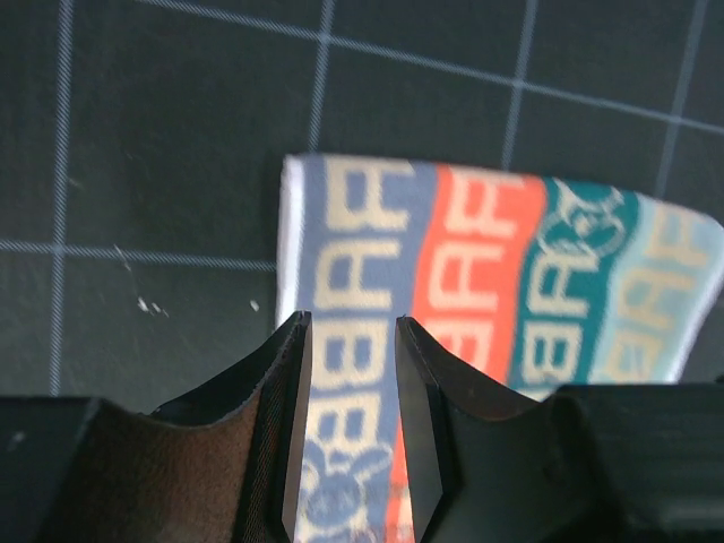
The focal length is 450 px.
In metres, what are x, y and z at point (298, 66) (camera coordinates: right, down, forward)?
(-0.030, -0.095, 0.202)

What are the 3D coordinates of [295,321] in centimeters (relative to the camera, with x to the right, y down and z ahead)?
(-2.1, 1.5, 14.2)

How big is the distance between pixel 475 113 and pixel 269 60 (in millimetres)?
105

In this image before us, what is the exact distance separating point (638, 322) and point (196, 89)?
27.2cm

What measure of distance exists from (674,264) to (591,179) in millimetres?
69

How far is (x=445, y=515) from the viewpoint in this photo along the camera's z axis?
0.073 metres

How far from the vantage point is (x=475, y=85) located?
226mm

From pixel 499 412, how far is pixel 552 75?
0.225 m

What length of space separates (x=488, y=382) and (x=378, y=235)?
13.0 cm

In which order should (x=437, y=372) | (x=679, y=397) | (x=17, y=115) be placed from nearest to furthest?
(x=679, y=397) → (x=437, y=372) → (x=17, y=115)

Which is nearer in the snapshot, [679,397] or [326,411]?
[679,397]

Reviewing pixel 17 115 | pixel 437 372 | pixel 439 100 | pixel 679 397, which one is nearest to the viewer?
pixel 679 397

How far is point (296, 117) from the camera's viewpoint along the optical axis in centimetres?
20.6

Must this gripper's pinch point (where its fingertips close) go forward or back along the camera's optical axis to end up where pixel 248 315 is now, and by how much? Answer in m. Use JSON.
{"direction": "forward", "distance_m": 0.066}

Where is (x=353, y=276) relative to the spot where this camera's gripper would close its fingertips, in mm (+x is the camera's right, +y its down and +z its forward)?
(-1, -17, 65)

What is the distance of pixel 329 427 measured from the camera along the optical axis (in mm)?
227

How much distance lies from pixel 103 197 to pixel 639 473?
21.2 centimetres

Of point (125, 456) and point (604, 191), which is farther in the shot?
point (604, 191)

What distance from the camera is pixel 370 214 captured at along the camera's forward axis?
20.7cm

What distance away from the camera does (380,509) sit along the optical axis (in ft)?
0.800

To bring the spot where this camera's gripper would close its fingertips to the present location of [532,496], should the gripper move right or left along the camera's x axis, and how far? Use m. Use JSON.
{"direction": "right", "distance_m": 0.020}

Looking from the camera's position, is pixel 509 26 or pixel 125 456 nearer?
pixel 125 456

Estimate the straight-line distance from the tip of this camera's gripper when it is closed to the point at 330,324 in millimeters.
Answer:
69

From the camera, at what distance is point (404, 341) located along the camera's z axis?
120mm

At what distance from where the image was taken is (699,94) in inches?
10.36

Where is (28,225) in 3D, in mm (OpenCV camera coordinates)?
(-140, -20, 185)

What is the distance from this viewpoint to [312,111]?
207mm
